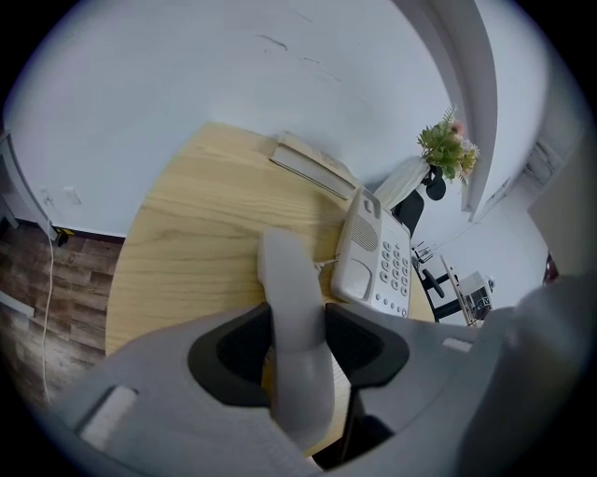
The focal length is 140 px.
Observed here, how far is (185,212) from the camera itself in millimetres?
131

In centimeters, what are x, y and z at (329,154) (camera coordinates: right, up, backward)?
(11.3, 30.2, -46.5)

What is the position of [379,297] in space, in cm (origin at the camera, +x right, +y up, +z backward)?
(10.9, -8.3, -16.7)

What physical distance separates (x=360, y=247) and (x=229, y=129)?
0.41 meters

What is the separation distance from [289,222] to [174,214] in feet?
0.48

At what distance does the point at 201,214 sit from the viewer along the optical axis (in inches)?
5.52

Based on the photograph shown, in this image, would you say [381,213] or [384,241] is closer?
[384,241]

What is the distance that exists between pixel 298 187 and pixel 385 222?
0.597ft

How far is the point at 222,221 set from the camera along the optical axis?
15.0 centimetres

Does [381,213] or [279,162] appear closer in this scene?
[381,213]

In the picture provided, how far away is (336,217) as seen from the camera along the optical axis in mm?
281

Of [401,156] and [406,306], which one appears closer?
[406,306]

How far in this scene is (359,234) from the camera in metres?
0.20

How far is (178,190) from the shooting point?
0.456 ft

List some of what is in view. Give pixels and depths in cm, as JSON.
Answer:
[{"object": "handset", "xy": [283, 270], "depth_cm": 10.9}]

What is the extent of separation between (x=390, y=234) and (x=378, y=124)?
17.58 inches

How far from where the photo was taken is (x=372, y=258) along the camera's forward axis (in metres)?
0.19

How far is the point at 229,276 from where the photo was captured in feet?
0.40
